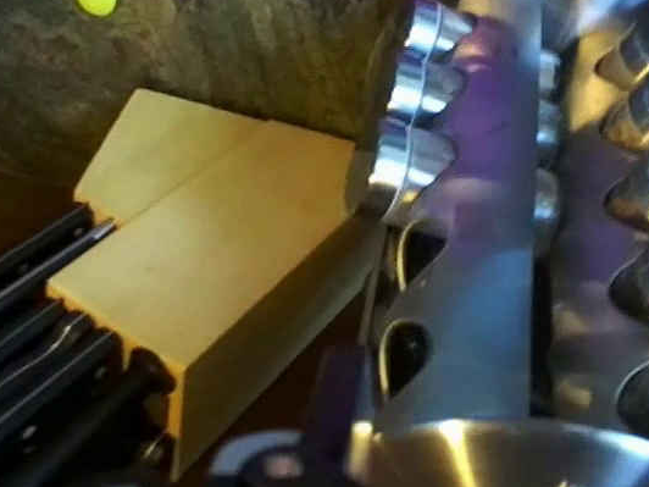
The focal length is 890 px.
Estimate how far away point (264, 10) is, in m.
0.568
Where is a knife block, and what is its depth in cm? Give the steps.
Position in the image: (215, 227)
Edges: (97, 151), (303, 348)
Apparent size = sqrt((303 - 97)**2 + (348 - 151)**2) = 285 px
True size ~ 17.6 cm
Distance from the camera = focal length * true size / apparent size = 890 * 17.6 / 285 = 55.0 cm
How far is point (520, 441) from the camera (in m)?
0.265
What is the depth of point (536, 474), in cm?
27.1
